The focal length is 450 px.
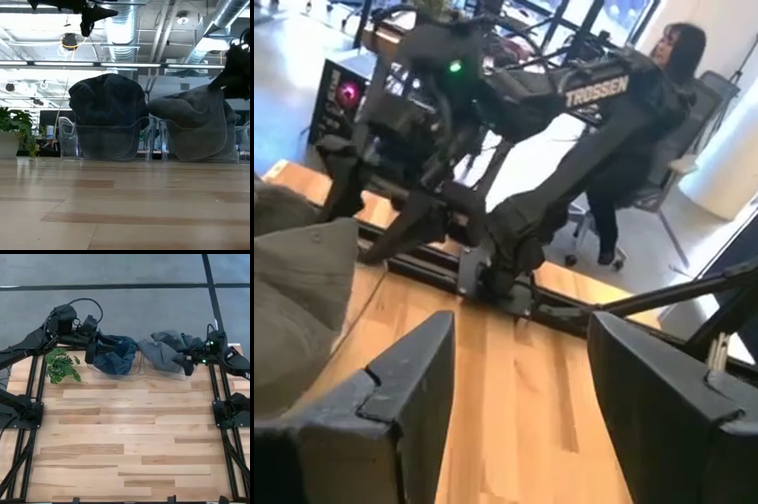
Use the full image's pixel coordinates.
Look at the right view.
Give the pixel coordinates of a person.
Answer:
[670,84]

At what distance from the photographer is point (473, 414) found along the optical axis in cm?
54.5

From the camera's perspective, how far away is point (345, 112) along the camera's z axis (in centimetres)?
244.0

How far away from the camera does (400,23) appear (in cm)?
198.6

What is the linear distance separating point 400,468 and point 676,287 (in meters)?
0.717

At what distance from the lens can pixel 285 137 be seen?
2528mm

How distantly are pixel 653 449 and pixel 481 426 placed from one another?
1.631 ft

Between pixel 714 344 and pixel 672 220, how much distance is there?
3.470 m

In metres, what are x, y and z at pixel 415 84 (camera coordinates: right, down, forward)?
(-0.085, -0.157, 0.422)

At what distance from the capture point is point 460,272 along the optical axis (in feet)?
2.366

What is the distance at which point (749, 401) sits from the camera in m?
0.065

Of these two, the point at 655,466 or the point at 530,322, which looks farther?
the point at 530,322

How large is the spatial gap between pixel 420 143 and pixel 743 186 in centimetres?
438.2

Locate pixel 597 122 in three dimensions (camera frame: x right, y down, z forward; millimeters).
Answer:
(120, -170, 603)

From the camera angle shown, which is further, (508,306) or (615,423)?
(508,306)

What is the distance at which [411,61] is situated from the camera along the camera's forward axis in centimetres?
40.2

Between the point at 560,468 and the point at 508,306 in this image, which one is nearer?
the point at 560,468

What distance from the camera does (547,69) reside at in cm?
50.7
